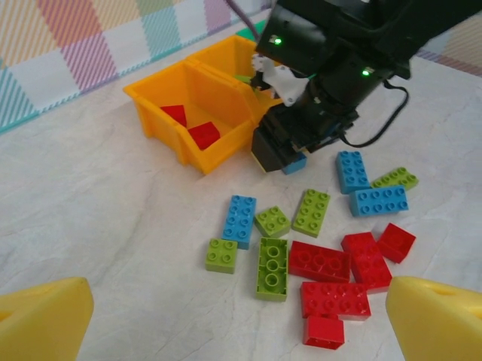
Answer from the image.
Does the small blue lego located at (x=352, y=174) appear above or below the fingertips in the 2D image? above
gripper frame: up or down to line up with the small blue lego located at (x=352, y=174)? down
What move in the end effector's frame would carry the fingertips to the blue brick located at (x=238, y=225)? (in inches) 0.1 inches right, 5.0 inches down and 8.8 inches forward
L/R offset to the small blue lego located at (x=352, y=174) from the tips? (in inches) 6.1 inches right
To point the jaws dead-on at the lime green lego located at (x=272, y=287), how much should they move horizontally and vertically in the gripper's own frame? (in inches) 1.4 inches right and 6.2 inches down
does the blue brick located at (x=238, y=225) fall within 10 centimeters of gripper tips no
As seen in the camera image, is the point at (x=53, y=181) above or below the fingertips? above
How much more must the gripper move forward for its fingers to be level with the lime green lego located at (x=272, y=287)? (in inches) 6.1 inches
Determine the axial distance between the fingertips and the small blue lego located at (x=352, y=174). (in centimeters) 29.1 centimeters
